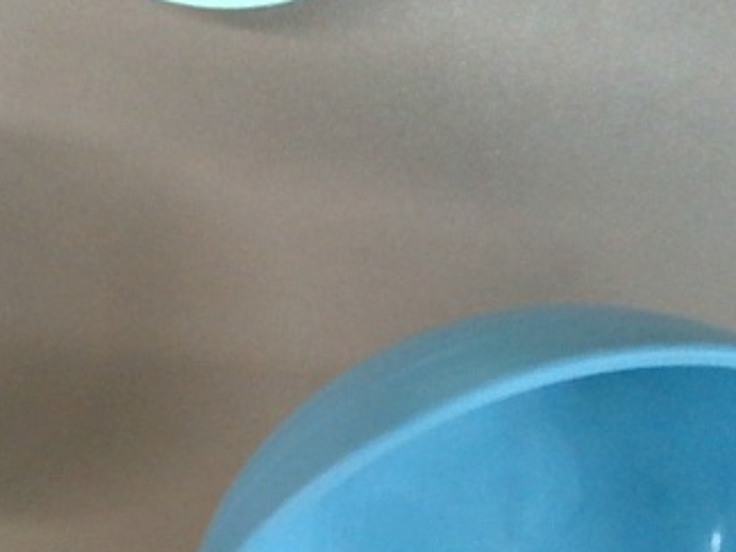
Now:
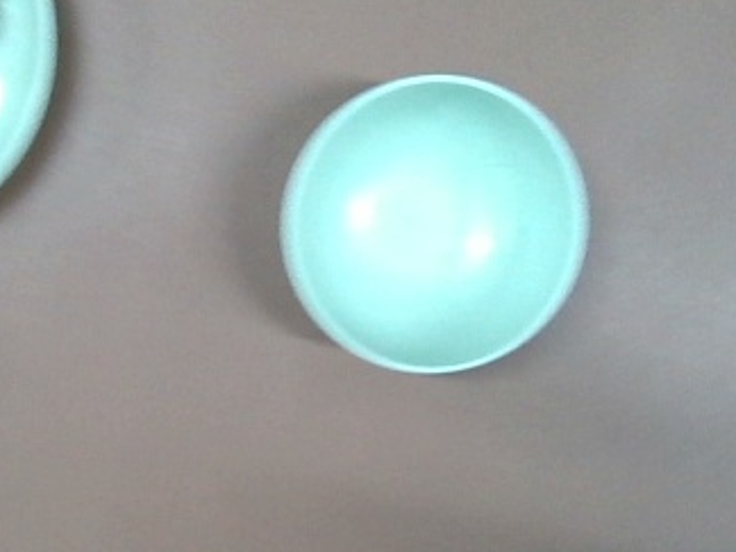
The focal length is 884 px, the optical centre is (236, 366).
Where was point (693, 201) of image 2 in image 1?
out of view
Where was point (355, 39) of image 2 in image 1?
out of view
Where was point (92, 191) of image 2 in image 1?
out of view
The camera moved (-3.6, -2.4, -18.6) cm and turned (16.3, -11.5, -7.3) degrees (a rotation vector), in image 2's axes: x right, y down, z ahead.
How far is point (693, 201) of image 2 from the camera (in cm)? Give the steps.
Same point in image 1: out of view, so can't triangulate
Estimated depth ≈ 44.7 cm
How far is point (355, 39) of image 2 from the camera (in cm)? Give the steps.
Same point in image 1: out of view, so can't triangulate
Estimated depth ≈ 44.1 cm
